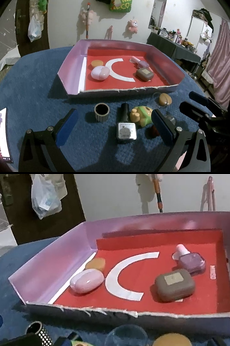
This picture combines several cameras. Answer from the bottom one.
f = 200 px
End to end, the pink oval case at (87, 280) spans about 5 cm.
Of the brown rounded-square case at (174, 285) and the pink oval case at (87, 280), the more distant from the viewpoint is the pink oval case.
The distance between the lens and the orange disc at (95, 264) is 35 cm.
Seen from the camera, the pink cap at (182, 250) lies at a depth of 32 cm.
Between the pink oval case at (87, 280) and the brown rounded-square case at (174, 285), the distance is 13 cm.
